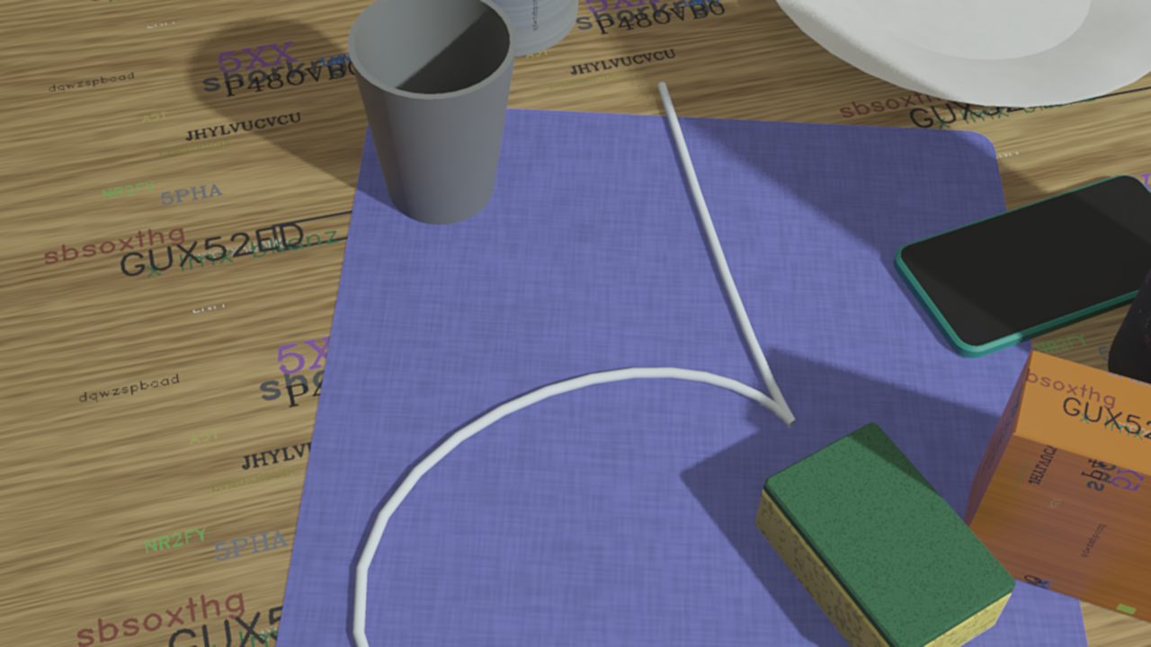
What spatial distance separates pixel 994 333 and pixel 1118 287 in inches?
2.74

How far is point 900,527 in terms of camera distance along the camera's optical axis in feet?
1.925

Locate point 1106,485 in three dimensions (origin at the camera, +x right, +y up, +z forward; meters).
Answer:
(0.194, -0.059, 0.547)

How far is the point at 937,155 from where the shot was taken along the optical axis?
2.498 ft

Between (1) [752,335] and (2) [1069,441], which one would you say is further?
(1) [752,335]

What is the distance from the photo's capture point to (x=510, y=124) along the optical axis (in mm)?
766

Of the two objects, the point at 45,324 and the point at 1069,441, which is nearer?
the point at 1069,441

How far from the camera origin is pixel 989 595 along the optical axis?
57.0cm

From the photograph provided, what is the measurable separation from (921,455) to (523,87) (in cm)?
28.6

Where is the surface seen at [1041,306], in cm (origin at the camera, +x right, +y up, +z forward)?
(21.5, 0.8, 69.2)

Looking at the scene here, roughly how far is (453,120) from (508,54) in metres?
0.038

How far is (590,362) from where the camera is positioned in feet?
2.213

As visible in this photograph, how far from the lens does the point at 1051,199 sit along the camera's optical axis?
734mm

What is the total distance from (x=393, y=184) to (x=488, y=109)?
2.83 inches

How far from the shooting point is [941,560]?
578 mm

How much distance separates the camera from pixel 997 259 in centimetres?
70.9

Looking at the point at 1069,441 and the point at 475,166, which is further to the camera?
the point at 475,166
